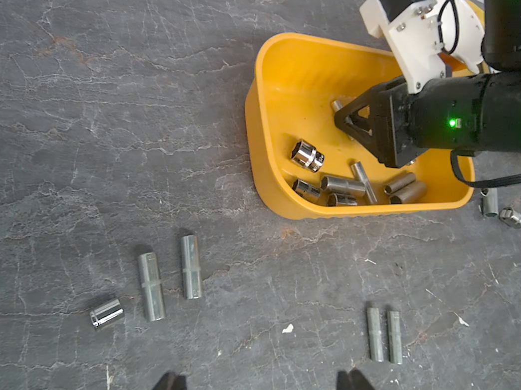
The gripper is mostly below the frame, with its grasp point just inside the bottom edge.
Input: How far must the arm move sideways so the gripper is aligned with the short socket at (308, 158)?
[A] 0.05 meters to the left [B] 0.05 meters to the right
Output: [B] 0.05 meters to the right
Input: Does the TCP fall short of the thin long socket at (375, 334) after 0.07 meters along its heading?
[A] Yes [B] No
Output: [A] Yes
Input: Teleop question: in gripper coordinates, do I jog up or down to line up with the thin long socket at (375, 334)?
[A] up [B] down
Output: [B] down
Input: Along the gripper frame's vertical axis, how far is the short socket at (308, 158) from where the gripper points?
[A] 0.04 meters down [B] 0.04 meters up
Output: [A] 0.04 meters down
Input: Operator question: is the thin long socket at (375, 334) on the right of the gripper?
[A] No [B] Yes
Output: [B] Yes
